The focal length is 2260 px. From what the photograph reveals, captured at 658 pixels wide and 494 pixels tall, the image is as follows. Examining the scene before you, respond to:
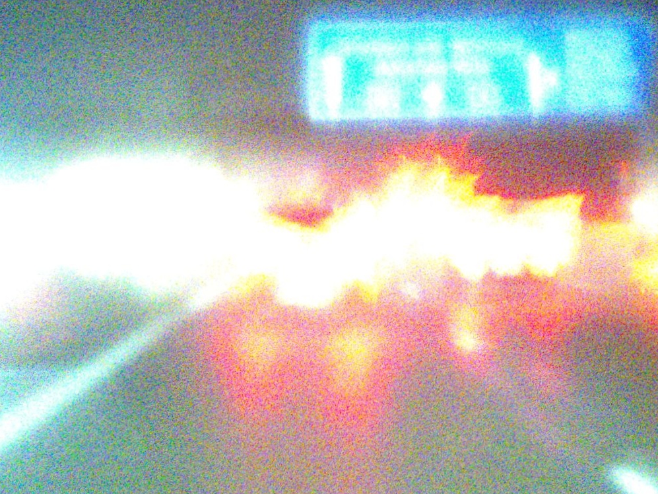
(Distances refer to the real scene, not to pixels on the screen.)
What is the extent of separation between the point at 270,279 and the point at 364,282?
3.87 feet

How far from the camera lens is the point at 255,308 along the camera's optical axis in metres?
28.4

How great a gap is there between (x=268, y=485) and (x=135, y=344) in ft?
41.8

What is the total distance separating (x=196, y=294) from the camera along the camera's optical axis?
92.9 feet

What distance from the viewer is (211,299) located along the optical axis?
2839cm

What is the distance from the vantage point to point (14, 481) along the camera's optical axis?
42.4ft

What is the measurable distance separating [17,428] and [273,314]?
12.8 m

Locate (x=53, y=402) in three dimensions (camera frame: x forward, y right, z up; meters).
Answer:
(17.65, -2.14, -1.20)

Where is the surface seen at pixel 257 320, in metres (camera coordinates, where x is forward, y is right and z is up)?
(28.44, -0.90, -0.92)

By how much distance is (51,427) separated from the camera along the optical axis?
15.8 meters

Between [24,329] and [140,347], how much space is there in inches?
97.3

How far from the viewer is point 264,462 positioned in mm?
13547

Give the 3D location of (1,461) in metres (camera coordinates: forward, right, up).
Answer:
(14.01, -2.02, -1.32)

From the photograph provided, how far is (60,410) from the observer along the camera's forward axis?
56.1 ft

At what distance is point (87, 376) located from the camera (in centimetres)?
2010

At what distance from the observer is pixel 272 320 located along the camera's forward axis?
28.5 meters

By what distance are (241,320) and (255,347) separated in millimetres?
374
